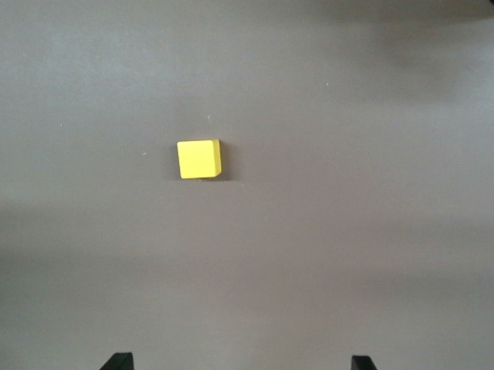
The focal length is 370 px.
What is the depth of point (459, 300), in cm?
59.1
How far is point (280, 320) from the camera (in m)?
0.62
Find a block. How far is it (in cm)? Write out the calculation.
Pixel: (201, 154)
Opposite edges: (179, 160), (220, 158)
Span in pixels = sqrt((220 - 179)^2 + (160 - 158)^2) = 41 px
Real span ≈ 5.6 cm
Distance = focal length * real span / span in pixels = 370 * 5.6 / 41 = 50.5 cm
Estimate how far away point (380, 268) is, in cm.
58.3
